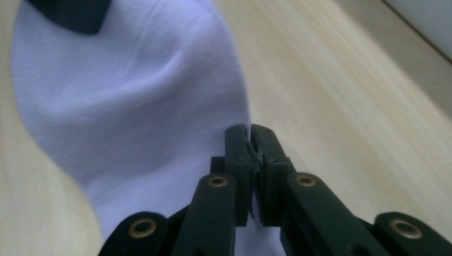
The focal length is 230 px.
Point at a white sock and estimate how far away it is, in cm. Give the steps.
Location: (133, 100)
Edges: (26, 127), (243, 84)
Size in the image = sqrt((243 - 26)**2 + (127 - 84)**2) = 221 px
Real size ~ 10.8 cm
Depth = focal length * real size / size in the image = 230 * 10.8 / 221 = 11.2 cm
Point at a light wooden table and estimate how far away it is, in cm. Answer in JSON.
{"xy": [340, 91], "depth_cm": 13.7}
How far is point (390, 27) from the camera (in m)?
0.158
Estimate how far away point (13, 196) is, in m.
0.113
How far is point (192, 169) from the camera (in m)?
0.100
